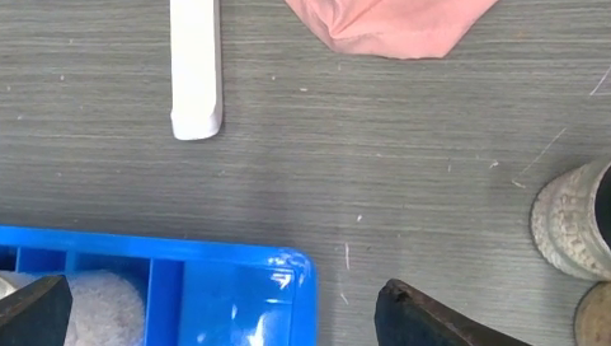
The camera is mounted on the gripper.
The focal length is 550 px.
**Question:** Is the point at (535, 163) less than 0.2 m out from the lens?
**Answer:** no

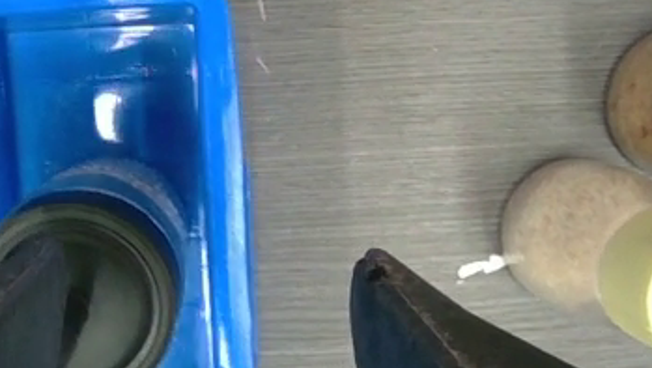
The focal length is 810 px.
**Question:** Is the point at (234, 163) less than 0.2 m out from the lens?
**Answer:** no

